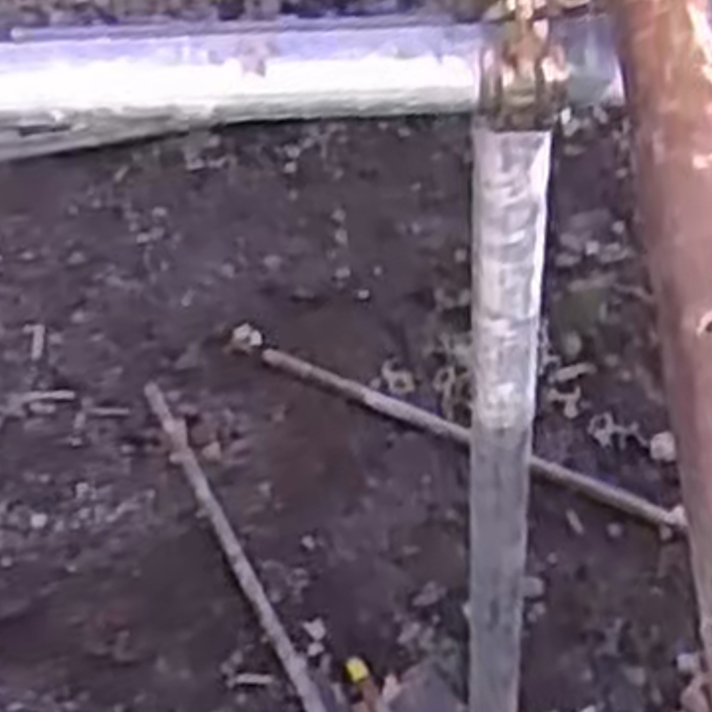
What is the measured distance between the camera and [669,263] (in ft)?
2.08

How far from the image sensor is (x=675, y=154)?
2.202 ft

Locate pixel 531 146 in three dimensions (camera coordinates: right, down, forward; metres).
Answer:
(0.109, -0.130, 0.971)

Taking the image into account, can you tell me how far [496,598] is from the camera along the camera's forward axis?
53.50 inches

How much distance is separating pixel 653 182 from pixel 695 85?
0.172 feet

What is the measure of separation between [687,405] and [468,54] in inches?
12.09

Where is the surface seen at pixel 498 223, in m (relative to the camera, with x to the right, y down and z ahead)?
(0.092, -0.086, 1.013)

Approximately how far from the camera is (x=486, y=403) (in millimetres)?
1161

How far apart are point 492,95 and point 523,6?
0.05m

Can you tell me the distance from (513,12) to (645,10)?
94mm

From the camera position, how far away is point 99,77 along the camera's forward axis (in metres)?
0.85

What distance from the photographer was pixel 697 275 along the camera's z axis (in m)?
0.62

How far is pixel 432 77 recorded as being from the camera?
32.86 inches

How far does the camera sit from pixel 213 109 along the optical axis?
84.6 cm

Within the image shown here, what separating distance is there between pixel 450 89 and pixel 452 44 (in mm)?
25

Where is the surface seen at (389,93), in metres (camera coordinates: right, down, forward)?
(0.018, -0.141, 0.837)

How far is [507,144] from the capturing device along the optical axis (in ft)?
3.15
